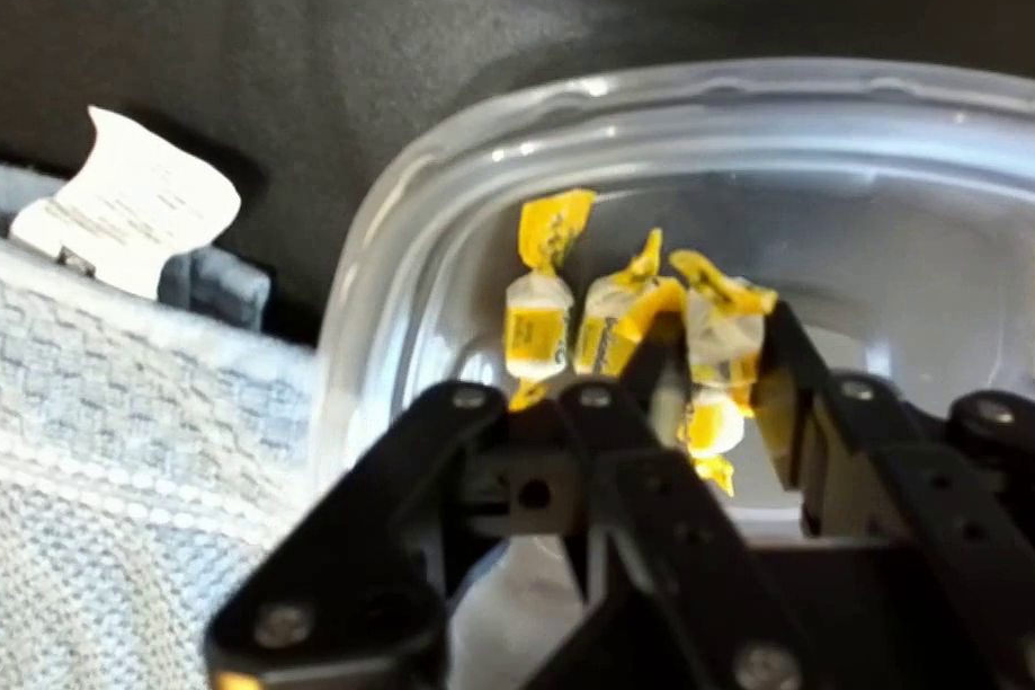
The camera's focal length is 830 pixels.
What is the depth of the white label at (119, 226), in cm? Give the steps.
Physical size ≈ 3.2 cm
Edges: (91, 276), (167, 143)
Apparent size = √((167 − 91)² + (276 − 143)²) = 153 px
Distance = focal length × physical size ÷ apparent size = 830 × 3.2 ÷ 153 = 17.4 cm
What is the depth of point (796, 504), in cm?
20.2
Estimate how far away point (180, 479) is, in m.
0.200
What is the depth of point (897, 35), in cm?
16.6
